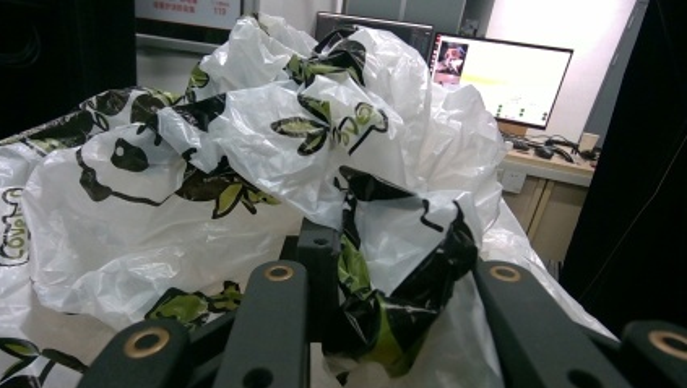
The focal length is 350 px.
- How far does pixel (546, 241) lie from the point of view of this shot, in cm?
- 149 centimetres
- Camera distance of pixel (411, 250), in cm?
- 9 centimetres
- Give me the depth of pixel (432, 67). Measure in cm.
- 172 centimetres
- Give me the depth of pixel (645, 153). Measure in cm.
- 103 centimetres
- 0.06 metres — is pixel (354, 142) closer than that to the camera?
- no
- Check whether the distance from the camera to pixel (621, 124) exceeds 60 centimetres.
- yes
